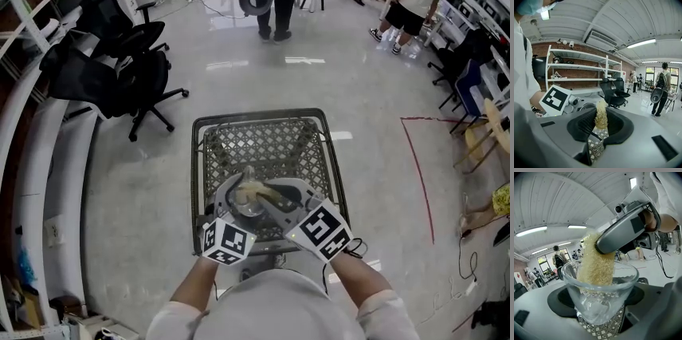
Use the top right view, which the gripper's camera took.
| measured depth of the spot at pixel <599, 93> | 8.3 ft. |
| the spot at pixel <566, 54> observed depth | 4.7 ft. |
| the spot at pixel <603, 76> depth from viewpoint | 7.0 ft. |
